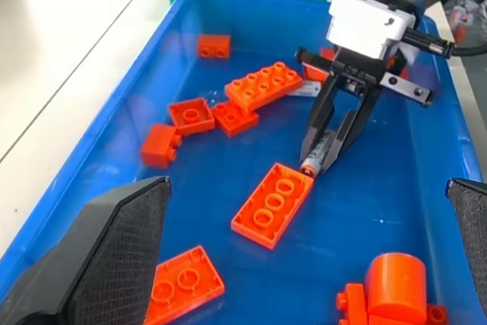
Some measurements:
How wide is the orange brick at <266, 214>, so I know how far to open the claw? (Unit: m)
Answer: Around 0.030 m
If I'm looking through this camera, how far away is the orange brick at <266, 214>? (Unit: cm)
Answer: Around 25.1 cm
